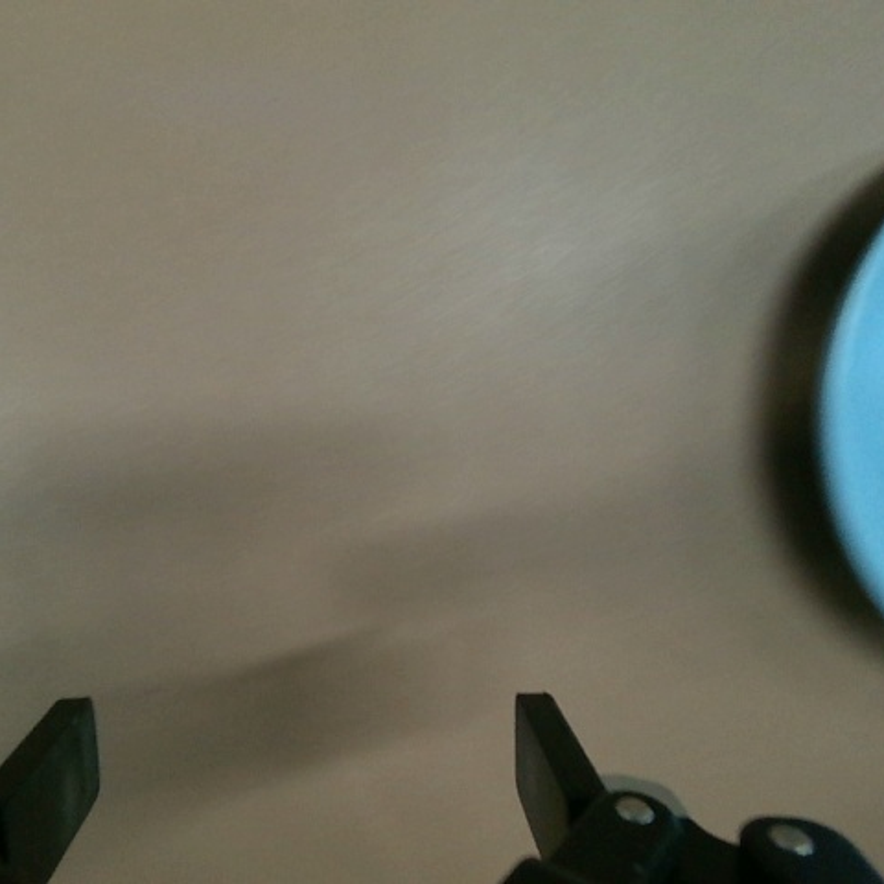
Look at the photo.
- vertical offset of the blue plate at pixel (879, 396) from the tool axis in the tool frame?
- Go 6.7 centimeters up.
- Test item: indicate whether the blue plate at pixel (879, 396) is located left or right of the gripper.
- That's right.
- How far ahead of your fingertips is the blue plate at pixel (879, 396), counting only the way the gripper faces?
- 7.2 centimeters or so.
